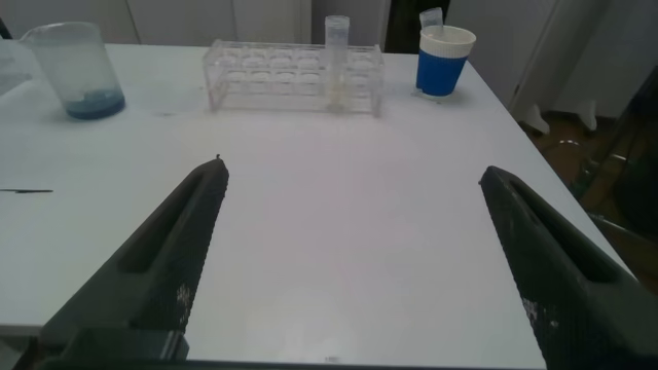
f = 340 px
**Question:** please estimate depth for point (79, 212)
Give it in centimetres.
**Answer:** 32.6 centimetres

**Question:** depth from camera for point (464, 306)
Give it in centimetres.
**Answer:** 26.5 centimetres

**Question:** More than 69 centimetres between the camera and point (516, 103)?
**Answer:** Yes

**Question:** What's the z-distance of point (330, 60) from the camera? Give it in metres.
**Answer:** 0.444 metres

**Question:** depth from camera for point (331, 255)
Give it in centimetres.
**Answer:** 29.8 centimetres

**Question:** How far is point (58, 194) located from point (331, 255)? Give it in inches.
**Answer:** 11.5 inches

